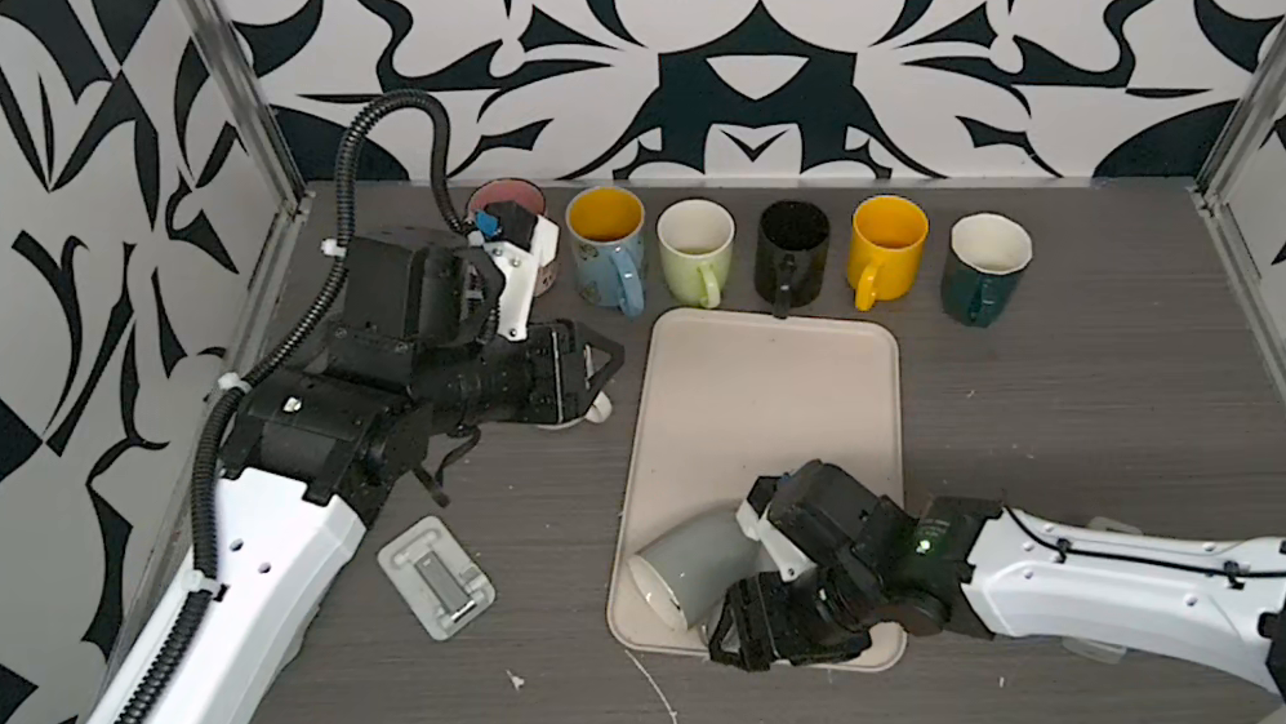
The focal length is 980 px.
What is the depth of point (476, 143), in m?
1.238
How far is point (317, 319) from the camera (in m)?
0.545
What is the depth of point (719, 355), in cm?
105.6
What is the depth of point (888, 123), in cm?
122.4
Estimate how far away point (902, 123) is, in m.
1.218
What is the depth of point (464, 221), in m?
0.634
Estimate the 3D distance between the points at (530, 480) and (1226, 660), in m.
0.642
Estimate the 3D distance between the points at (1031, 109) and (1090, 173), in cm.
14.7
